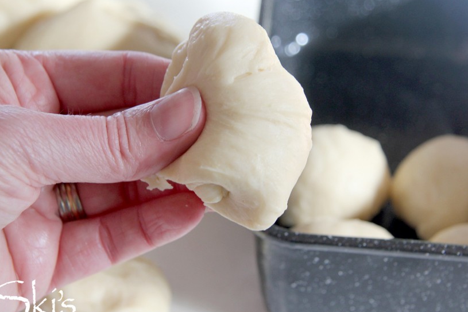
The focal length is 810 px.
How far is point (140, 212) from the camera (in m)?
0.272
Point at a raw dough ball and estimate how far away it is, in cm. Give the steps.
Pixel: (239, 122)
Endpoints: (223, 12), (253, 228)
Size in pixels = √((253 − 223)² + (228 − 12)²) = 218 px
Physical size ≈ 6.0 cm
Distance from the camera = focal length × physical size / size in pixels = 810 × 6.0 / 218 = 22.3 cm
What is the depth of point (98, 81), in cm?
28.1
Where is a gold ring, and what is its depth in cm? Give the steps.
Pixel: (69, 202)
Endpoints: (62, 183), (75, 220)
Size in pixels = √((75 − 62)² + (220 − 183)²) = 39 px
Physical size ≈ 1.4 cm
Distance from the camera = focal length × physical size / size in pixels = 810 × 1.4 / 39 = 29.1 cm
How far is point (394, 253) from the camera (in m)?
0.243
